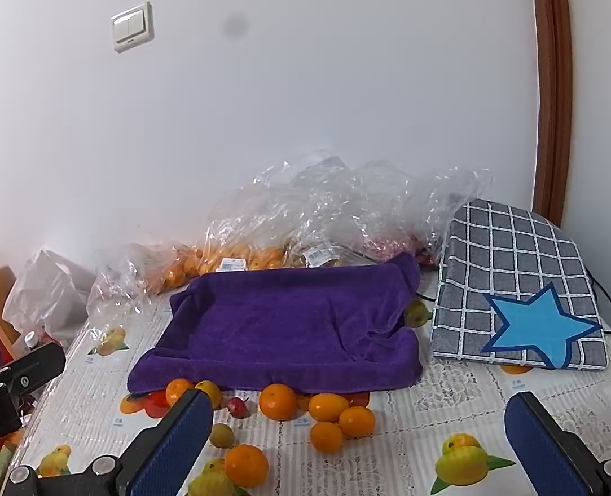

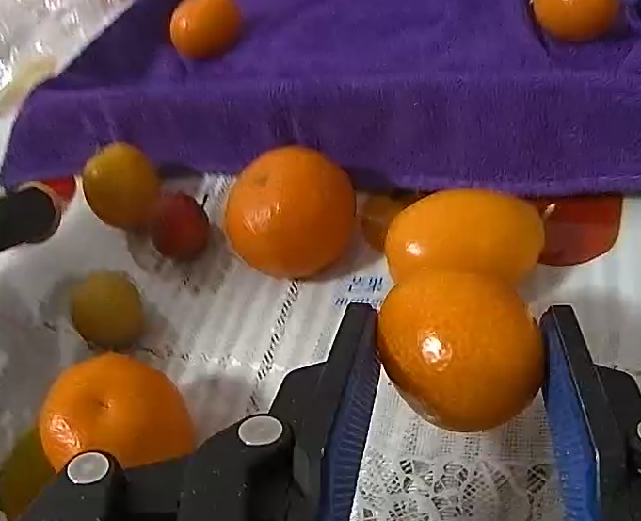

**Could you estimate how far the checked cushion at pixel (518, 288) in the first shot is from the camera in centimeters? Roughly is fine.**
approx. 43 centimeters

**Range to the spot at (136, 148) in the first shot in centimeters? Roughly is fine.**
approx. 65 centimeters

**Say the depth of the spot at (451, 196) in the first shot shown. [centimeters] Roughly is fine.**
approx. 50 centimeters

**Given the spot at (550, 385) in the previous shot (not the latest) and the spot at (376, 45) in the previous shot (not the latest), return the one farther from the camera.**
the spot at (376, 45) in the previous shot (not the latest)

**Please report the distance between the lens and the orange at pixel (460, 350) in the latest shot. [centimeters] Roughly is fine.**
approx. 10 centimeters

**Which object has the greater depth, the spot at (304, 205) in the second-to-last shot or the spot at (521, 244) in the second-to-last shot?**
the spot at (304, 205) in the second-to-last shot

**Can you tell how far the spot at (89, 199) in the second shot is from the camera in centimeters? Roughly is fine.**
approx. 22 centimeters

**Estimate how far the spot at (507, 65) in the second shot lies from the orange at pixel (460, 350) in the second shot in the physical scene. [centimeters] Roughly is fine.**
approx. 14 centimeters

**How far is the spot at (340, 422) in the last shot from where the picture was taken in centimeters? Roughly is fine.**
approx. 9 centimeters

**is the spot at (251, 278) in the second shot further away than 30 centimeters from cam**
no

